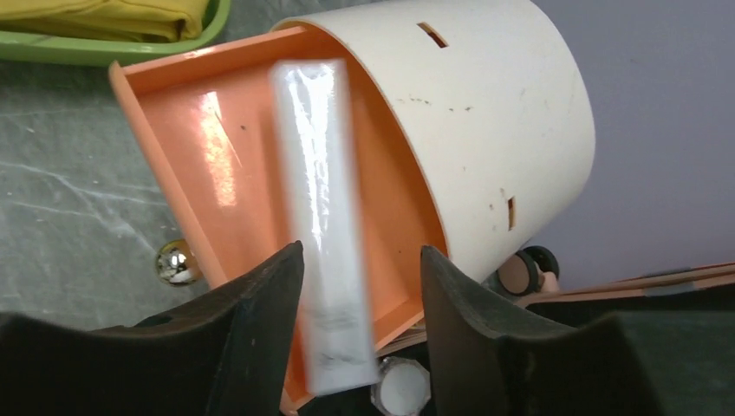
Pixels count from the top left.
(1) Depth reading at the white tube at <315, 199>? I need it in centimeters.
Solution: 20.2
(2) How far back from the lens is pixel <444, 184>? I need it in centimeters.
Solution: 18.9
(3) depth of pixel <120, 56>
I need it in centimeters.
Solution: 29.1
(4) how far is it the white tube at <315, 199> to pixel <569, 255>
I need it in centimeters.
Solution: 36.5
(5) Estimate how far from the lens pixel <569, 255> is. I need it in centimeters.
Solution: 44.7
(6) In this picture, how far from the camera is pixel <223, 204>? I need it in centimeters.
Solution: 21.3
